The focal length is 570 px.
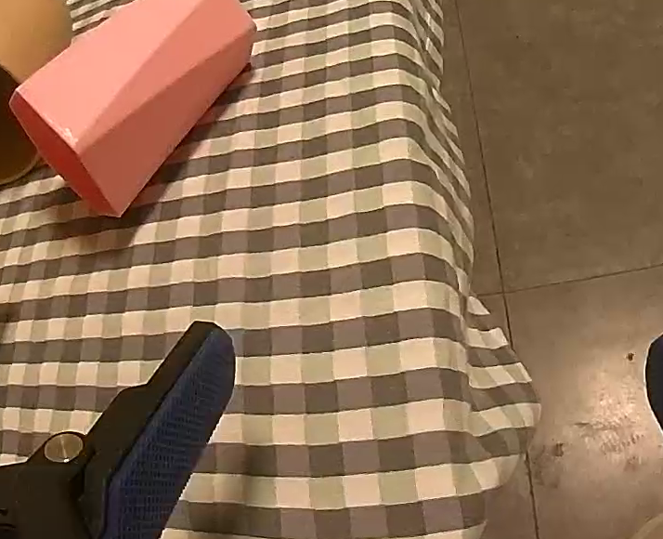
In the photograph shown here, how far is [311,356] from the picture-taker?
17.4 cm

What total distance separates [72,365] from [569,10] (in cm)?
99.6

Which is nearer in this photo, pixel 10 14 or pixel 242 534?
pixel 242 534

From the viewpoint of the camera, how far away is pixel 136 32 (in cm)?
19.6

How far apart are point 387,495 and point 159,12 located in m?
0.19

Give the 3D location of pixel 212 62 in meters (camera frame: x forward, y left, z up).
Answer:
(0.215, 0.050, 0.079)

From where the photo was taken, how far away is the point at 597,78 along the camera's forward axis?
0.80 metres

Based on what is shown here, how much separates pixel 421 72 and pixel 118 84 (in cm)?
12.4

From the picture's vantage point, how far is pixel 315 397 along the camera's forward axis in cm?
16.8

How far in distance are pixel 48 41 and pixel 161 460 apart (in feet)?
0.81

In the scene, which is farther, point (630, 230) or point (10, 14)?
point (630, 230)

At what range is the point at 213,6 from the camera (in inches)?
8.30

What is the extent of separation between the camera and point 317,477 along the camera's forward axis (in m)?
0.16

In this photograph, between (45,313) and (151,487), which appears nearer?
(151,487)

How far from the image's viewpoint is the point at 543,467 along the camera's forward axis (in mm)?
593

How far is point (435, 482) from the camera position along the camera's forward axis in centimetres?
14.6

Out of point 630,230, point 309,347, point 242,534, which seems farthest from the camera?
point 630,230

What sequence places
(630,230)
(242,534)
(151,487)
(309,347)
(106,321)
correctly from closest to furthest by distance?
(151,487), (242,534), (309,347), (106,321), (630,230)

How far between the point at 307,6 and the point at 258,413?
0.619 feet

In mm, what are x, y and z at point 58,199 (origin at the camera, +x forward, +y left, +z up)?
(247, 130, 27)

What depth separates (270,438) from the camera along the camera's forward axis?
0.546 feet

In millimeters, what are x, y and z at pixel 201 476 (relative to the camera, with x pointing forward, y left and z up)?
(167, 42, -64)

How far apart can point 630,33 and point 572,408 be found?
64.9cm
